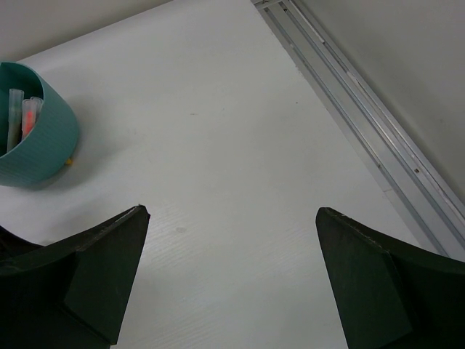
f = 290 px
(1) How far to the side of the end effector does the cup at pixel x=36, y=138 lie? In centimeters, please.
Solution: 23 cm left
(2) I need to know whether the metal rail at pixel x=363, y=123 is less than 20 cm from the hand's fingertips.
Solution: No
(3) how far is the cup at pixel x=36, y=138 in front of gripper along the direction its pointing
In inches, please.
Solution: 6 in
